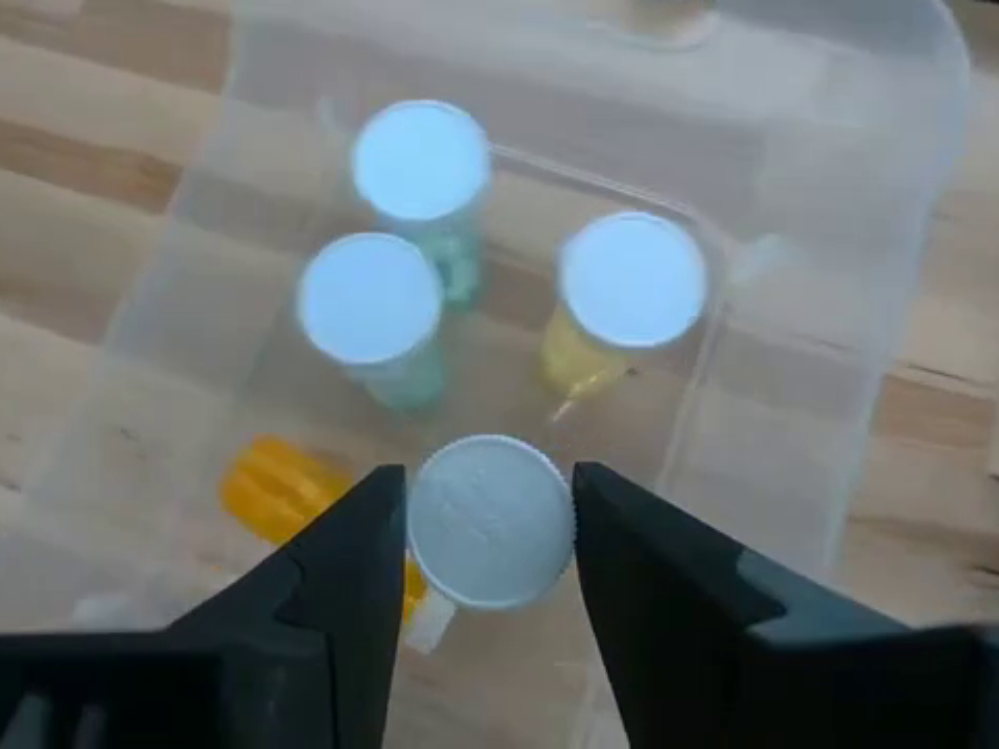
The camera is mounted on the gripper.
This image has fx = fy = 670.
1. Could a parallel gripper set to 4 centimetres close around the white cap @ 631,261? Return a boolean.
True
2. In three-dimensional space, how far apart are the white cap @ 631,261 and the orange bottle @ 279,485 (centimetres)? No need to be exact. Just the number.
10
3. Quick one: the orange bottle @ 279,485 or the white cap @ 631,261, which is farther out from the camera?
orange bottle
